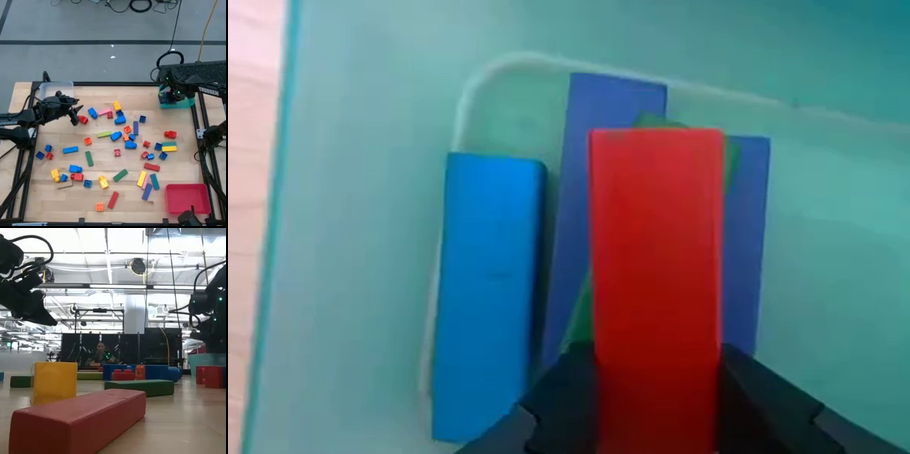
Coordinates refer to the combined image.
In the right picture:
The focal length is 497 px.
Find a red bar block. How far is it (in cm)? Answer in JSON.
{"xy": [650, 318], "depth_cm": 9.2}
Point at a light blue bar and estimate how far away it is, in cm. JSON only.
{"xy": [484, 290], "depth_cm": 12.6}
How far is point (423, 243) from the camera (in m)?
0.139
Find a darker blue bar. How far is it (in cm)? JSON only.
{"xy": [744, 228], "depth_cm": 12.3}
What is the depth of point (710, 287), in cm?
9.1
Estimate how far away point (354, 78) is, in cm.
13.4
